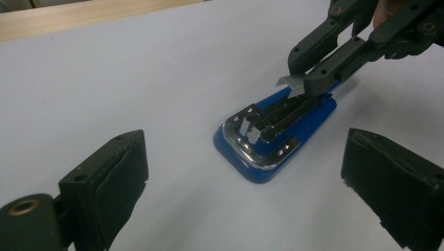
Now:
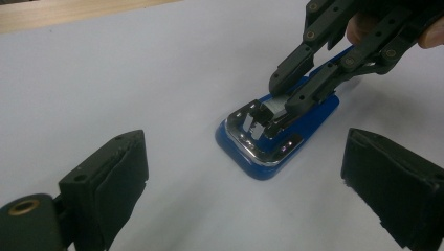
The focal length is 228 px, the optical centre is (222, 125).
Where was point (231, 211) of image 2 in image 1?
[229, 215]
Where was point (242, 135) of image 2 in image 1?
[239, 139]
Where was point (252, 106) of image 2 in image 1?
[250, 110]
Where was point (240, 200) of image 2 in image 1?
[238, 203]
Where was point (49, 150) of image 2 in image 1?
[50, 155]
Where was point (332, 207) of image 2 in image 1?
[330, 210]
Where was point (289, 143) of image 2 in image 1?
[286, 147]
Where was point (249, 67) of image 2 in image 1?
[248, 71]
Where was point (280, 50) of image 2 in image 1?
[278, 54]
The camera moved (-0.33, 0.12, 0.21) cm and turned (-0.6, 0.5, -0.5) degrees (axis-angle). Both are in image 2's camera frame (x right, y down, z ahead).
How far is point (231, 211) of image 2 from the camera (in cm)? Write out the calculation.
Same point in image 1: (229, 215)
Lens distortion: small
With the camera's turn undone = (229, 215) rotated by (0.6, -0.5, 0.5) degrees = (226, 212)
Shift in x = 226 - 231 = -5 px, too small to triangulate
Depth ≈ 15.1 cm
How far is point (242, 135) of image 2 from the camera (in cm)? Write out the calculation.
Same point in image 1: (239, 139)
Lens distortion: small
With the camera's turn undone = (239, 139) rotated by (0.6, -0.5, 0.5) degrees = (237, 137)
Shift in x = 237 - 242 = -5 px, too small to triangulate
Depth ≈ 16.9 cm
